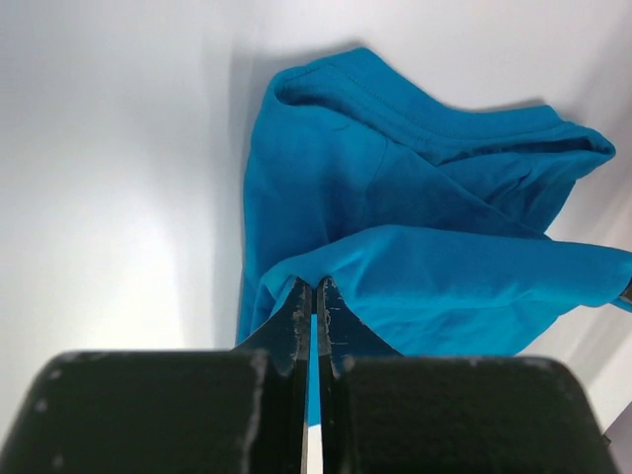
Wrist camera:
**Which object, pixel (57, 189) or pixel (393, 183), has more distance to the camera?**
pixel (393, 183)

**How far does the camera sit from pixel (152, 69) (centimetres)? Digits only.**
15.3

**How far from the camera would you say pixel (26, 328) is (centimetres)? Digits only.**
18.2

